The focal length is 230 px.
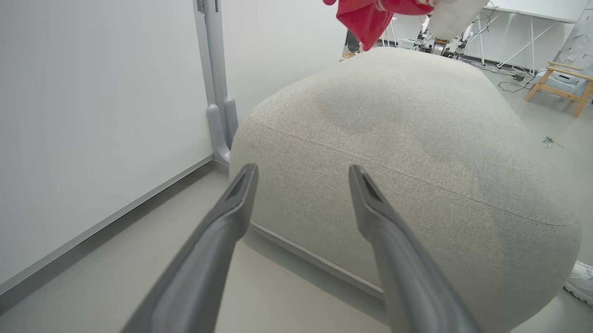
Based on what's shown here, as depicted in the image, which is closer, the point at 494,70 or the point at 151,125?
the point at 151,125

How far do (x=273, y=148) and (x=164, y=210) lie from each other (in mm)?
435

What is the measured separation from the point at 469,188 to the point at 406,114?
0.156 metres

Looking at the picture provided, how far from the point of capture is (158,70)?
48.4cm

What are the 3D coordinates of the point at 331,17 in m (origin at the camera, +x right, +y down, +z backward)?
(0.166, -0.684, -1.075)

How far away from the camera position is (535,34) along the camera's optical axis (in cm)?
243.6

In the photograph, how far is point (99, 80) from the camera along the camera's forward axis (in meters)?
0.394

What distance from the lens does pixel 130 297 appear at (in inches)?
16.93

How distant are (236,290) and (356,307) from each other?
0.251 meters

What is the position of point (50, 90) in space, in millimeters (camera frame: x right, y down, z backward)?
(-396, -110, -339)

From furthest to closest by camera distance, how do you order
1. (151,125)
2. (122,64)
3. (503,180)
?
(151,125), (122,64), (503,180)

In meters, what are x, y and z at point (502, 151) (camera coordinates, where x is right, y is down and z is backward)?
(0.303, -0.011, -0.321)

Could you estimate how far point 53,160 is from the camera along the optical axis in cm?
37.3

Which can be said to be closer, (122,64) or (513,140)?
(513,140)

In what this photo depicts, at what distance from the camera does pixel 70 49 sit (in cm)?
34.3

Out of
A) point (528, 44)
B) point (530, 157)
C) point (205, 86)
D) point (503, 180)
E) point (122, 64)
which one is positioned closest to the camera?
point (503, 180)

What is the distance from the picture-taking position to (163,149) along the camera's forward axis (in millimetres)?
561

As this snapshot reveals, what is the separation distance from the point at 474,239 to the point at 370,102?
0.865ft

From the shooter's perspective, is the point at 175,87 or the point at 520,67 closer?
the point at 175,87

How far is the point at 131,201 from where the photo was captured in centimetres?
53.4

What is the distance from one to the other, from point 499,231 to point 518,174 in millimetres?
89

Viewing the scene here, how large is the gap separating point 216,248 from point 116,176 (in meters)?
0.556

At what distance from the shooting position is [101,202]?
0.471 meters
